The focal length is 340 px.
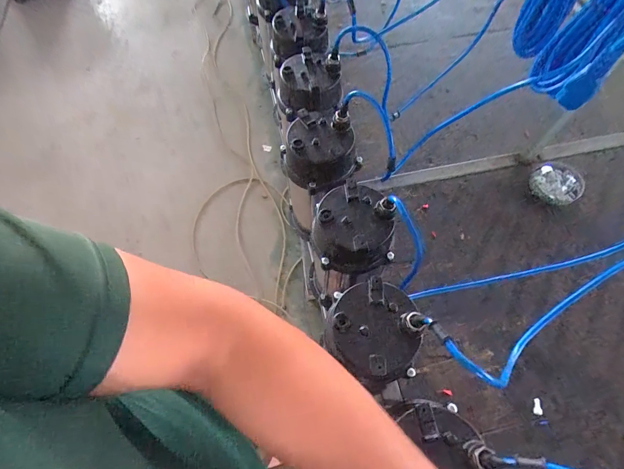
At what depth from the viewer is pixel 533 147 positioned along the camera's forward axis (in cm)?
76.4

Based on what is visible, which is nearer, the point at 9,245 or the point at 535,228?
the point at 9,245

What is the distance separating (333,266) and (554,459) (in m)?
0.489

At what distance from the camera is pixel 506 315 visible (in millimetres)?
649

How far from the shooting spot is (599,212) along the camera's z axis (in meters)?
0.722

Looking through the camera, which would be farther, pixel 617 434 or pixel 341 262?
pixel 617 434

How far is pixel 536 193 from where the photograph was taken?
2.489 feet

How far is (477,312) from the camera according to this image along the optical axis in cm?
65.9

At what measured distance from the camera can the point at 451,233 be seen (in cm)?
73.1

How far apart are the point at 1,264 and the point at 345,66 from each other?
0.939 metres

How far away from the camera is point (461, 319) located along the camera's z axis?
65.8cm

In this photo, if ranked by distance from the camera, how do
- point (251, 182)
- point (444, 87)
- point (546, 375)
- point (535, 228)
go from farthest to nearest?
point (251, 182), point (444, 87), point (535, 228), point (546, 375)

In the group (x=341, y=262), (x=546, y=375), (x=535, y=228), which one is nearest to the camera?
(x=341, y=262)

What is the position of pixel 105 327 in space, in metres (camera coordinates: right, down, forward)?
(-0.117, 0.053, 0.192)

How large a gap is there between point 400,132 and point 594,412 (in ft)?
2.264

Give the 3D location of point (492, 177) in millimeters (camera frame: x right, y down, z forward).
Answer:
(418, -132, 780)

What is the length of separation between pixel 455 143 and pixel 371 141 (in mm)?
211

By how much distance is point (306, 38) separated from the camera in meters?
0.630

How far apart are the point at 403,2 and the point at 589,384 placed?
1.200 m

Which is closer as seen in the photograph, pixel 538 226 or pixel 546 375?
pixel 546 375

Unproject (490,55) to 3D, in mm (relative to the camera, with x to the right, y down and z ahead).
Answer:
(499, -503, 947)

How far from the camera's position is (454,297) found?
0.667 metres

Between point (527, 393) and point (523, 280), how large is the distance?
7.90 inches
